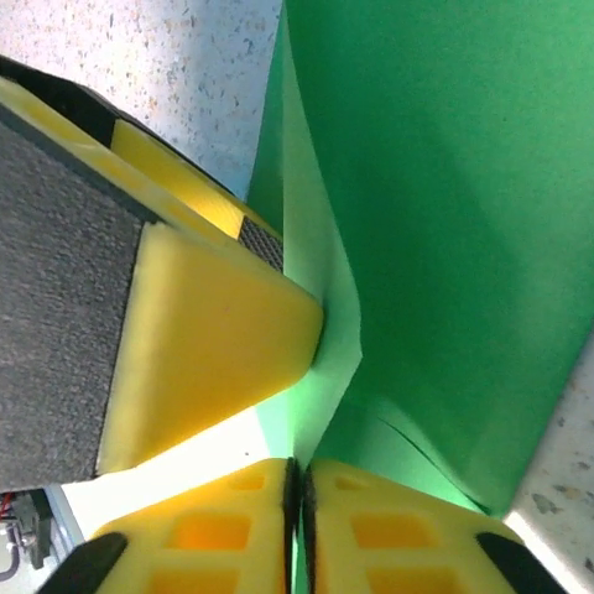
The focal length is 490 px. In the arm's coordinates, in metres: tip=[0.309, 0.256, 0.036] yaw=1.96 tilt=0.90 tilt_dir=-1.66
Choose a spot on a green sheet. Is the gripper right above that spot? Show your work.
Green sheet: at (494, 139)
Spot straight below the gripper: (390, 443)
Error right in the image ≈ 0.024 m
Error up in the image ≈ 0.064 m
Image right, in the arm's axes = (cos(yaw), sin(yaw)) = (cos(1.96), sin(1.96)) = (-0.379, 0.925)
Image up, in the arm's axes = (-sin(yaw), cos(yaw)) = (-0.925, -0.379)
Move = error right × image right + error up × image up = 0.024 × (-0.379, 0.925) + 0.064 × (-0.925, -0.379) = (-0.068, -0.002) m
New position = tip + move = (0.309, 0.256) + (-0.068, -0.002) = (0.241, 0.254) m
Distance to move = √((-0.068)² + (-0.002)²) = 0.068 m
Lined up (within 0.02 m)? 0.068 ≥ 0.02, so no
